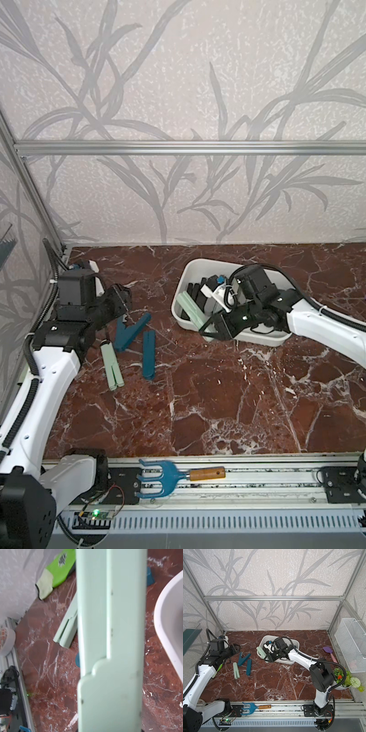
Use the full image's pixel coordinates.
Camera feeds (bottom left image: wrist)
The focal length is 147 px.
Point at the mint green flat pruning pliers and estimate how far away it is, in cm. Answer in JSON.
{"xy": [108, 632], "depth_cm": 6.3}
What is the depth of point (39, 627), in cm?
43.1
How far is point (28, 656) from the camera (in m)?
0.427
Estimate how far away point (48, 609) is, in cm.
42.9
